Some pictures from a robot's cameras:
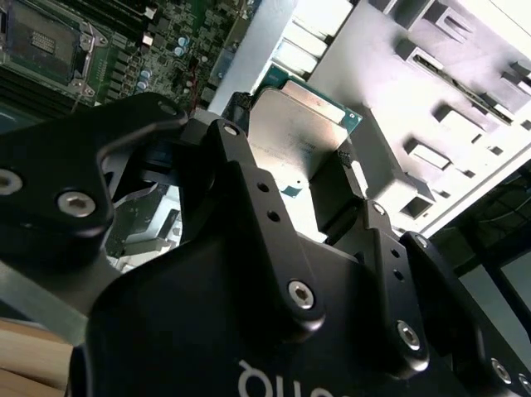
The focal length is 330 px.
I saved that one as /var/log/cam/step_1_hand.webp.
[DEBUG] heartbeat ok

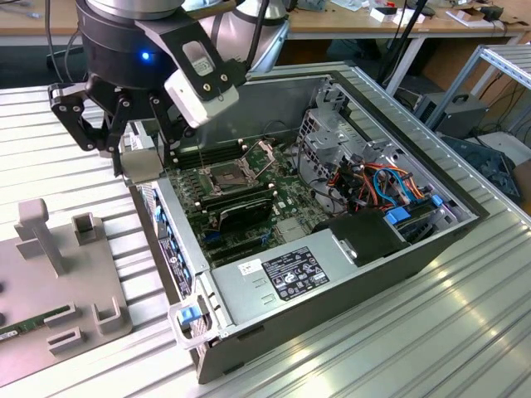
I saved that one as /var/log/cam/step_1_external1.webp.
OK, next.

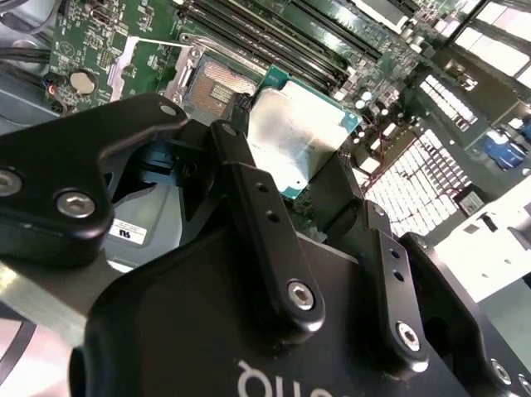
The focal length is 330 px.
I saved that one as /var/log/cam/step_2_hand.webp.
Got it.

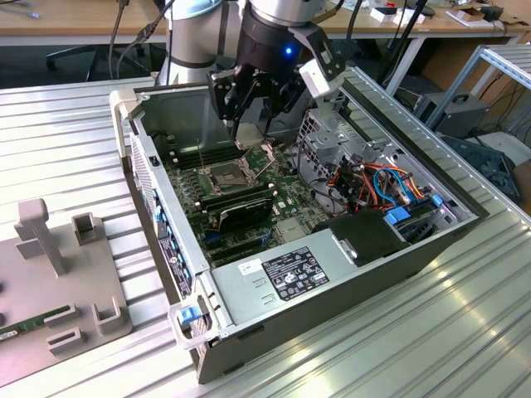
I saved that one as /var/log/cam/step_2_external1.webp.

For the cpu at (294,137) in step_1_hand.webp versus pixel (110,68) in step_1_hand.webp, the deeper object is pixel (110,68) in step_1_hand.webp.
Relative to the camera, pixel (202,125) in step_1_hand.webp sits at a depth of twelve centimetres.
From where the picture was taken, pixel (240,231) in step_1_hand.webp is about eight centimetres away.
